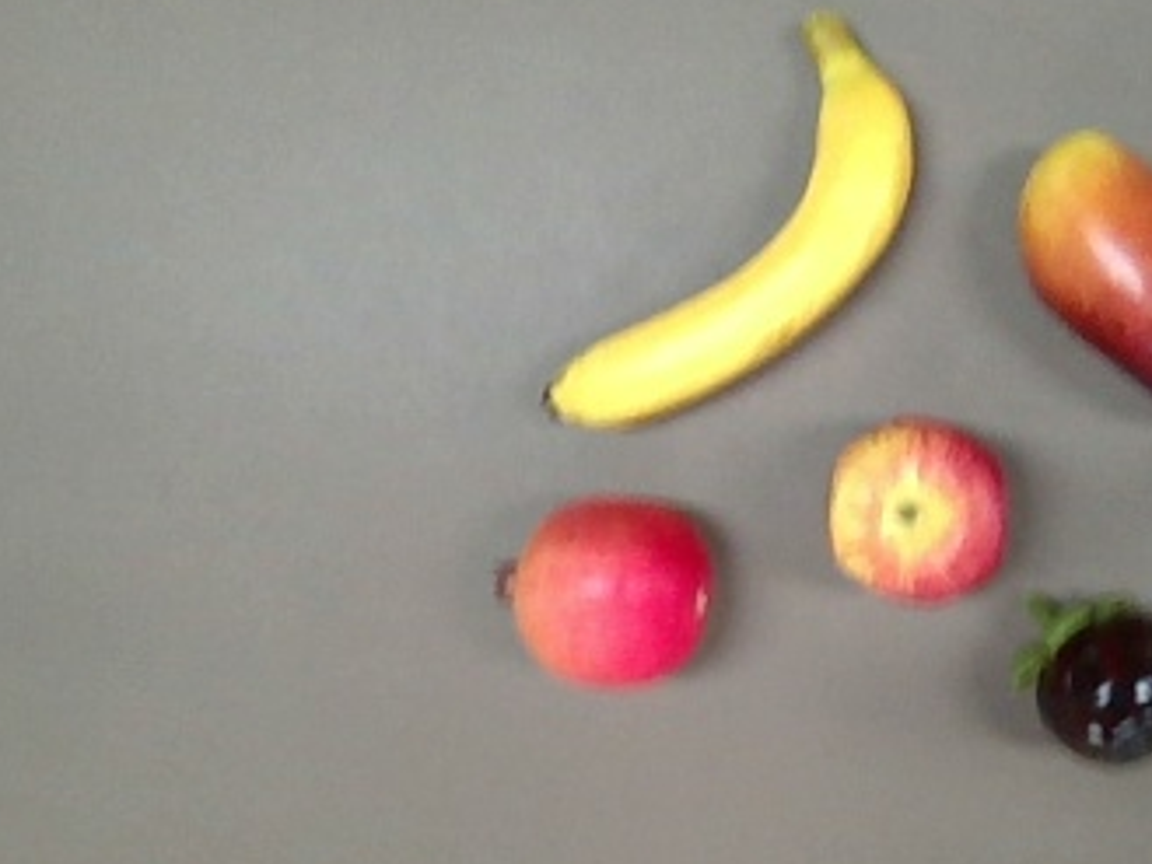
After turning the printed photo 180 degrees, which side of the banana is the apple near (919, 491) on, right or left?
left

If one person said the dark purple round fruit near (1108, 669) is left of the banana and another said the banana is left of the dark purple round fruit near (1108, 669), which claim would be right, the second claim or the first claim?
the second claim

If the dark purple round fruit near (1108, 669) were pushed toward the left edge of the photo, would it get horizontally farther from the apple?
no

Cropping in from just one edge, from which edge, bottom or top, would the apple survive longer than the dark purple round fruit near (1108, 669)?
bottom

